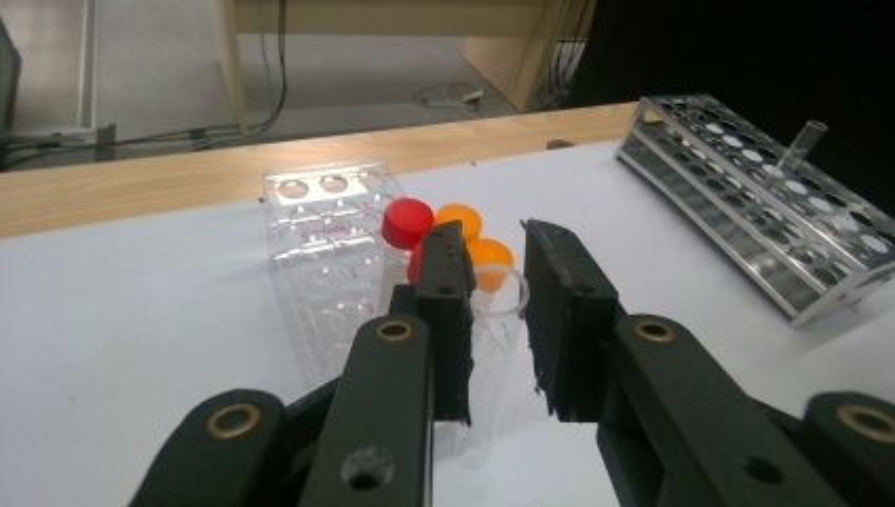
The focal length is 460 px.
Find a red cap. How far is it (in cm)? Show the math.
Position in the image: (408, 220)
Edges: (408, 199), (408, 248)
Size in pixels = 248 - 199 = 49 px
Physical size ≈ 2.0 cm
Depth = focal length * physical size / size in pixels = 460 * 2.0 / 49 = 18.8 cm
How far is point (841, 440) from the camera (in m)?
0.054
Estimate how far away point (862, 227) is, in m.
0.358
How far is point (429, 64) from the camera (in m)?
2.205
